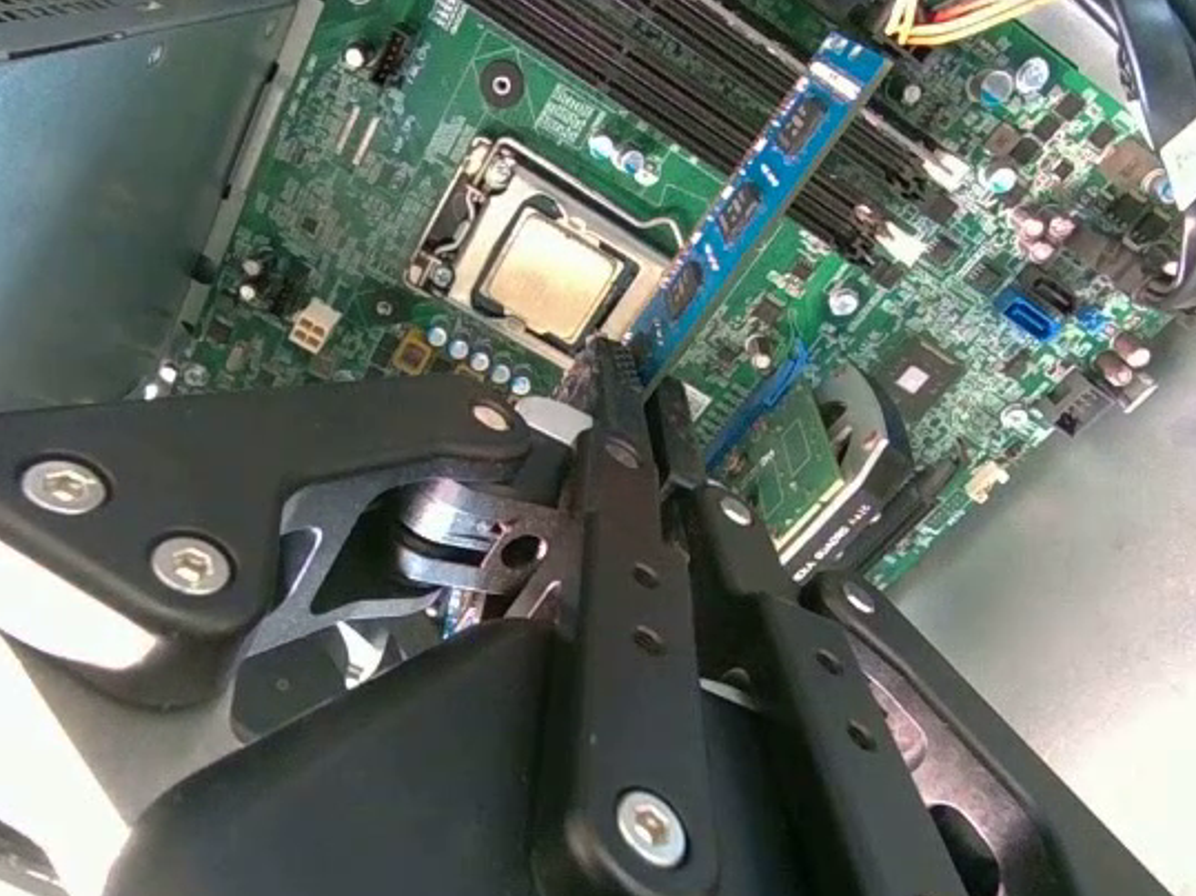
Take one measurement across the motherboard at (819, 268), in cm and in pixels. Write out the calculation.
Physical span ≈ 25.3 cm
Opposite edges: (284, 105), (1143, 367)
Apparent span = √((1143 − 284)² + (367 − 105)²) = 898 px
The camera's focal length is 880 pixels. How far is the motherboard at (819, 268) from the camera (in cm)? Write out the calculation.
Distance from the camera = focal length × physical span ÷ apparent span = 880 × 25.3 ÷ 898 = 24.8 cm
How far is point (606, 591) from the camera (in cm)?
9.1
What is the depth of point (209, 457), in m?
0.086
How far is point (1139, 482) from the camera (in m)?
0.236
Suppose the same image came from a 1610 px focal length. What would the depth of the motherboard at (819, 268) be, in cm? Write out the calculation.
Distance from the camera = focal length × physical span ÷ apparent span = 1610 × 25.3 ÷ 898 = 45.4 cm
